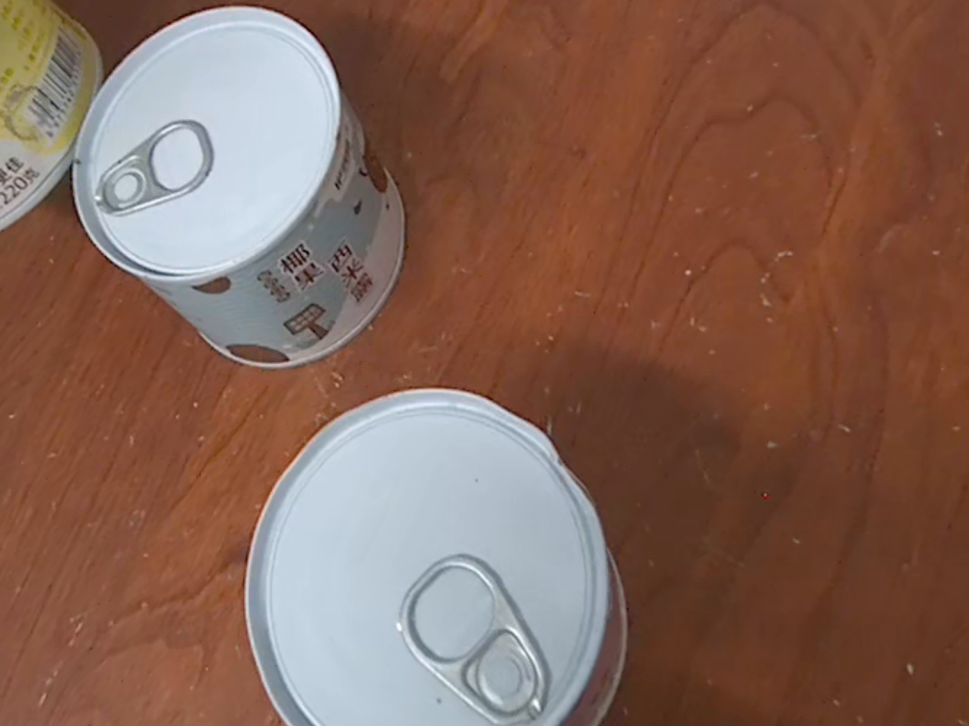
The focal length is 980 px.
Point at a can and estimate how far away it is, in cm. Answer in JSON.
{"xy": [234, 189], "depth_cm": 24.6}
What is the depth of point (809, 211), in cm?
26.4
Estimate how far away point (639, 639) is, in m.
0.240
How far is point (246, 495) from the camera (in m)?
0.283
